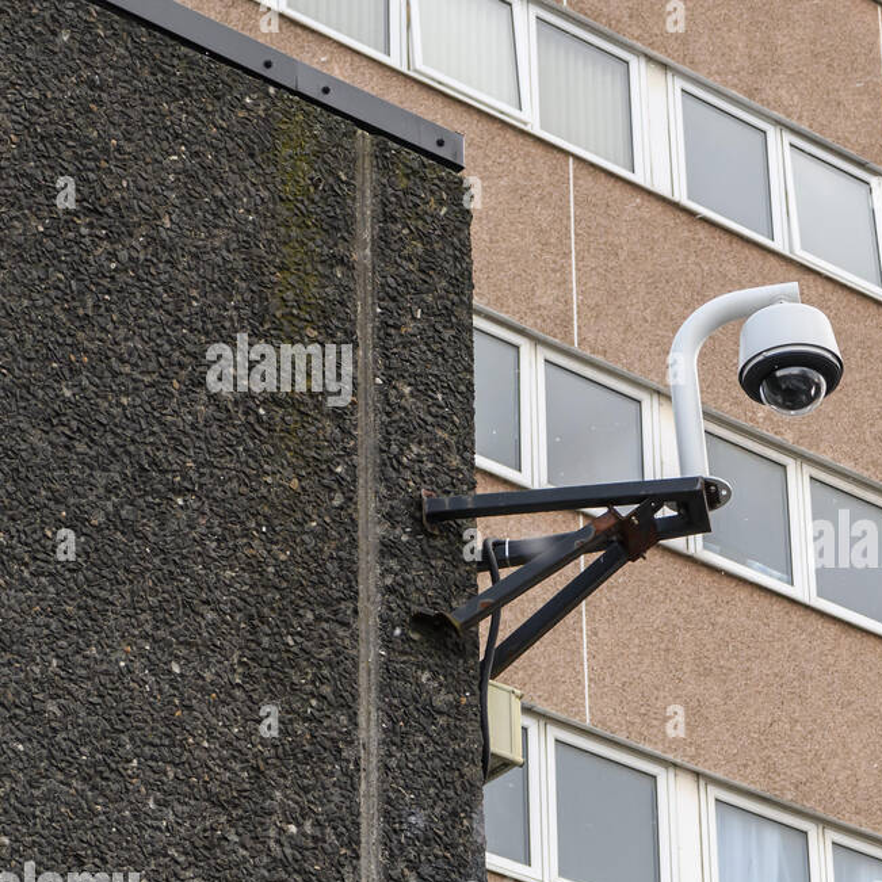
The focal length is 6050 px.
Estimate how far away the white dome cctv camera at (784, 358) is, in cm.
1692.8
